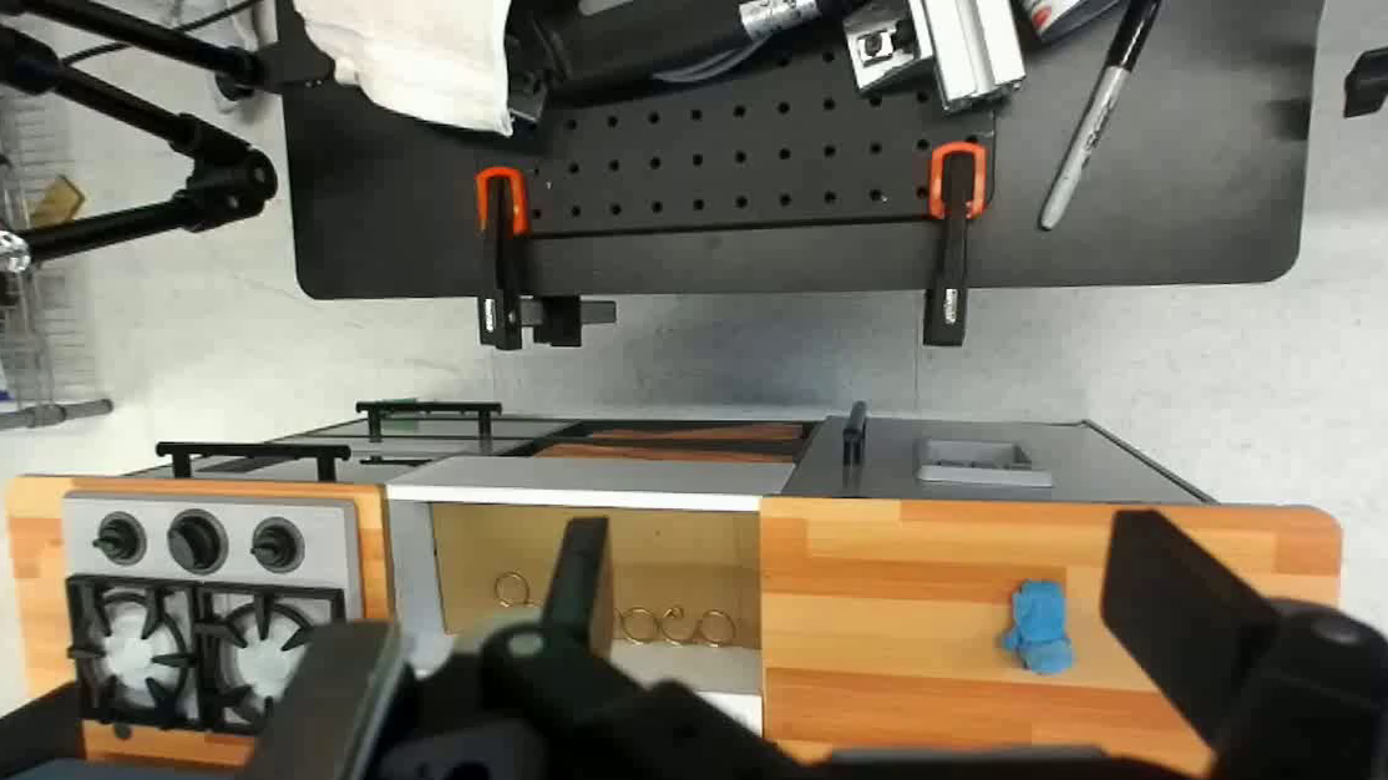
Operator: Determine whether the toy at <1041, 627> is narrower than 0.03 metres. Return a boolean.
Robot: False
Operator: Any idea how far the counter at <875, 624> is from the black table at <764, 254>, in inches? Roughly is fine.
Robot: 12 inches
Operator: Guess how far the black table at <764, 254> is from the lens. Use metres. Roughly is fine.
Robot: 0.71 metres
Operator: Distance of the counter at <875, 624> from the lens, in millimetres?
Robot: 708 millimetres
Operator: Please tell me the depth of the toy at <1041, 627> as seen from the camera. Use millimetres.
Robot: 647 millimetres
